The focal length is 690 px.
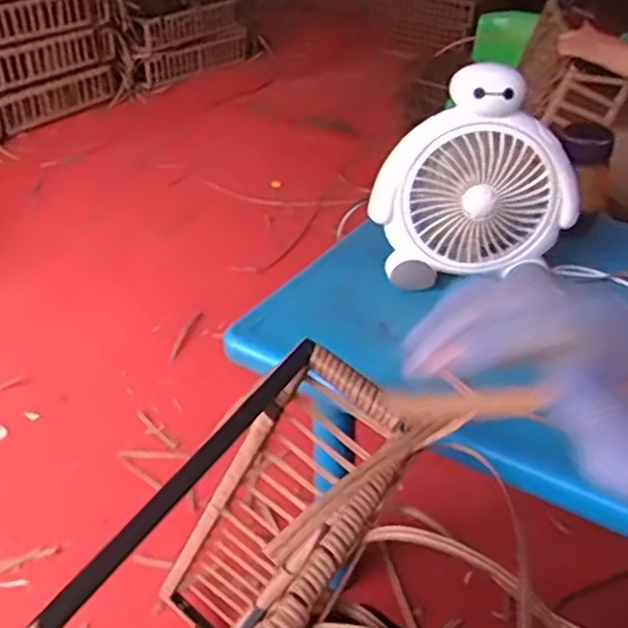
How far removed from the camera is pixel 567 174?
2.813ft

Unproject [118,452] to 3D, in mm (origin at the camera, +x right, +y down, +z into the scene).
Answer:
(-381, 268, 1375)

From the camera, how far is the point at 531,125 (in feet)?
2.70

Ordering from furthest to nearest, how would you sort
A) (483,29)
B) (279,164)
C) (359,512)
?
(279,164) → (483,29) → (359,512)

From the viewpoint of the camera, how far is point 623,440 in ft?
0.87

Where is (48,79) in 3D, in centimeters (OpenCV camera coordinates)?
(-102.1, -90.2, 262.0)

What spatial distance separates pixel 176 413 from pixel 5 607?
452mm

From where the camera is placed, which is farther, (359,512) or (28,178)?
(28,178)

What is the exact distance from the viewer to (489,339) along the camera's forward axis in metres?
0.91

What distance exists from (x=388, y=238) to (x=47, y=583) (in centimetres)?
78.5

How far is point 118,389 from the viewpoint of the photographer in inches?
59.44

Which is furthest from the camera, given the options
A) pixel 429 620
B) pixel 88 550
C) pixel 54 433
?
pixel 54 433

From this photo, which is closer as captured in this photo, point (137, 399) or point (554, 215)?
point (554, 215)

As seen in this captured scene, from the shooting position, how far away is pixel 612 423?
0.26 meters

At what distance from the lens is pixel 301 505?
1146 mm

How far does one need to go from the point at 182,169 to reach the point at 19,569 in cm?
158.5

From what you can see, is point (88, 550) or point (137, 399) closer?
point (88, 550)

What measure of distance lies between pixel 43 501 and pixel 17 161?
64.03 inches

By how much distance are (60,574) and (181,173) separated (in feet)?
5.12

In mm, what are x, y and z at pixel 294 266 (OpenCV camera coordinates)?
(-52, -127, 1827)

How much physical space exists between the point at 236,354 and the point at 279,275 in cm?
95.1

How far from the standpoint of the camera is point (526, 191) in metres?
0.87

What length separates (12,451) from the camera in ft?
4.46
